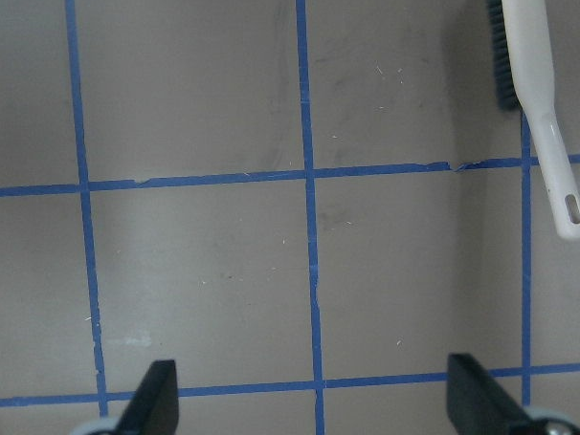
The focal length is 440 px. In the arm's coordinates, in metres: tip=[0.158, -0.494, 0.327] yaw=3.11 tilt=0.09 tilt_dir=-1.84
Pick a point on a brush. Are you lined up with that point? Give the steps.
Brush: at (532, 91)
Going straight down, the gripper lands at: (283, 254)
Error right in the image ≈ 0.241 m
Error up in the image ≈ 0.160 m
Image right, in the arm's axes = (cos(yaw), sin(yaw)) = (cos(3.11), sin(3.11)) = (-1.000, 0.032)
Image up, in the arm's axes = (-sin(yaw), cos(yaw)) = (-0.032, -1.000)
Move = error right * image right + error up * image up = 0.241 * (-1.000, 0.032) + 0.160 * (-0.032, -1.000) = (-0.246, -0.152) m
New position = tip + move = (0.158, -0.494) + (-0.246, -0.152) = (-0.088, -0.646) m
Length of the move = sqrt((-0.246)^2 + (-0.152)^2) = 0.289 m
Lined up (within 0.02 m)? 0.289 >= 0.02, so no
